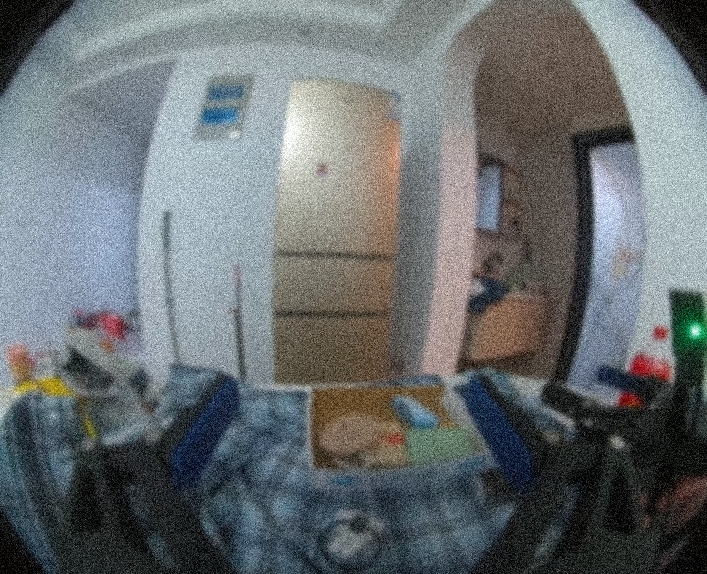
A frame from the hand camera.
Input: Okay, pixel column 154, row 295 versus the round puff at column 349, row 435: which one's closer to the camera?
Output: round puff at column 349, row 435
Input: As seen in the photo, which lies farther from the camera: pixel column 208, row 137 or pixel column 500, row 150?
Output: pixel column 500, row 150
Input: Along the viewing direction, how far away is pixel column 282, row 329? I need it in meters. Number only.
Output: 1.1
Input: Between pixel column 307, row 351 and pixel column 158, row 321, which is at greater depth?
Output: pixel column 158, row 321
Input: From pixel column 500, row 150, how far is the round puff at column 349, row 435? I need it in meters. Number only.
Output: 2.3
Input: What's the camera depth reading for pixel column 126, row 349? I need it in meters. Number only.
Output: 1.9
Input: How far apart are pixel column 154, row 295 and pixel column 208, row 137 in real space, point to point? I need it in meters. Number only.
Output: 1.0
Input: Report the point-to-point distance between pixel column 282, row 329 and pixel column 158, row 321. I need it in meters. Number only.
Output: 1.0
